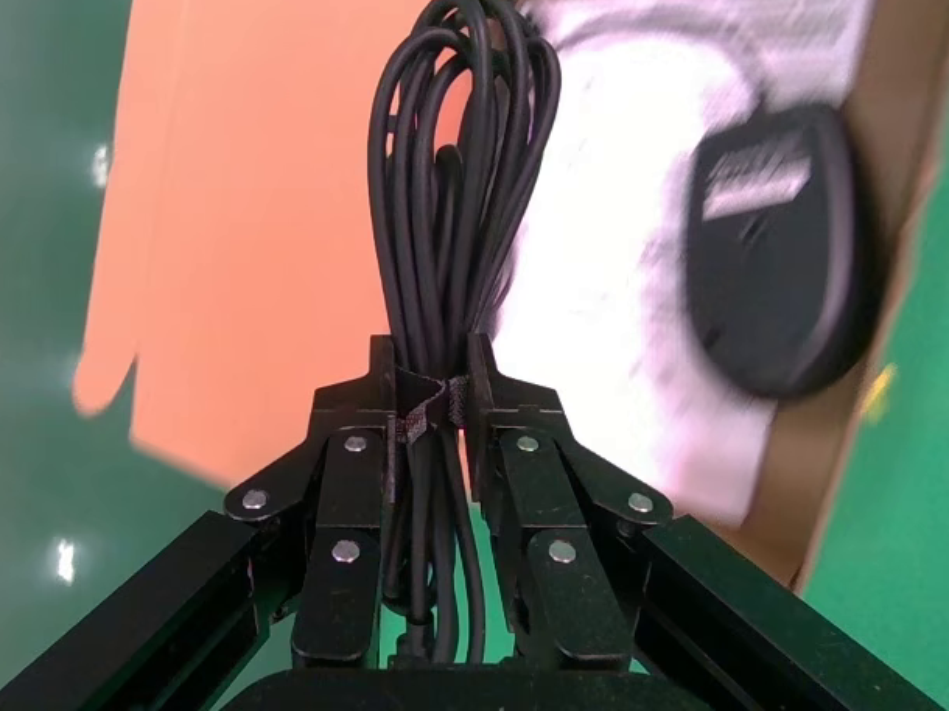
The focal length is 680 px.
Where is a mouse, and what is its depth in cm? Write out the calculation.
Pixel: (778, 251)
Edge pixels: (762, 106), (795, 398)
Span in the image = sqrt((795 - 762)**2 + (398 - 106)**2) = 294 px
True span ~ 10.3 cm
Depth = focal length * true span / span in the image = 680 * 10.3 / 294 = 23.8 cm
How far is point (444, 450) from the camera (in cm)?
15.7
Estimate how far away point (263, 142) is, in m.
0.347
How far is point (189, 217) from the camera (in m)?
0.384
